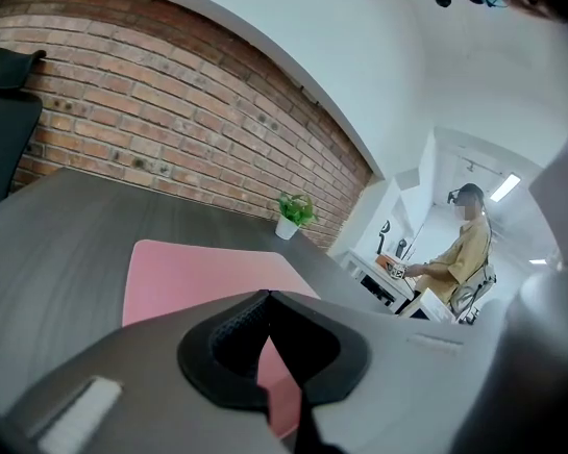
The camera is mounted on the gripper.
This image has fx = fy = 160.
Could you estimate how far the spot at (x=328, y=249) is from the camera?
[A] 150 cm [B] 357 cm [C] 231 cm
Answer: A
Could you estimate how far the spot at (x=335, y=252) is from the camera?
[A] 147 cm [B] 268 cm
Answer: A
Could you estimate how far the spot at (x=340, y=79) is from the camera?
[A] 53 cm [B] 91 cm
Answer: A
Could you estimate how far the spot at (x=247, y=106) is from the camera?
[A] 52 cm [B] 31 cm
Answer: A
